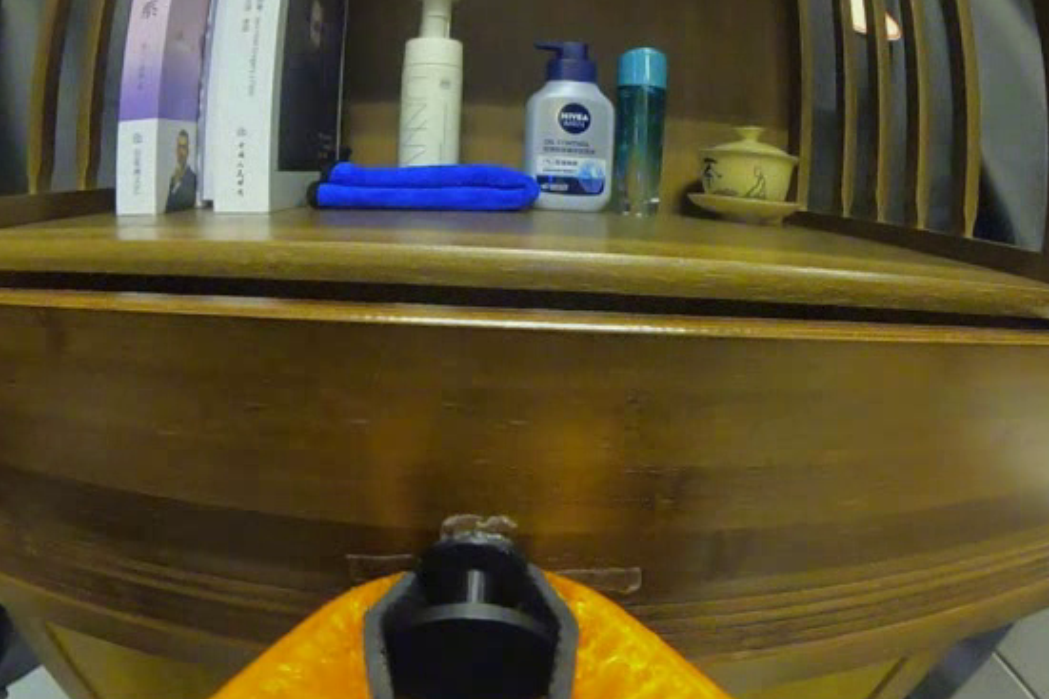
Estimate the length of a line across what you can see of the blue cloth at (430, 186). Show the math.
Actual size ≈ 13.4 cm
Edge pixels: (317, 185), (537, 188)
Size in pixels = √((537 - 317)² + (188 - 185)²) = 220 px
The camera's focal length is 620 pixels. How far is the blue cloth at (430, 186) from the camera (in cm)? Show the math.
Distance = focal length × actual size / size in pixels = 620 × 13.4 / 220 = 37.8 cm
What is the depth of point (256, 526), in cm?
15.0
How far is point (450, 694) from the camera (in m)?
0.107
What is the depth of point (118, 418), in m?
0.144
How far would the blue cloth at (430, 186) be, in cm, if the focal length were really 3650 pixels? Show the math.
Distance = focal length × actual size / size in pixels = 3650 × 13.4 / 220 = 222.3 cm
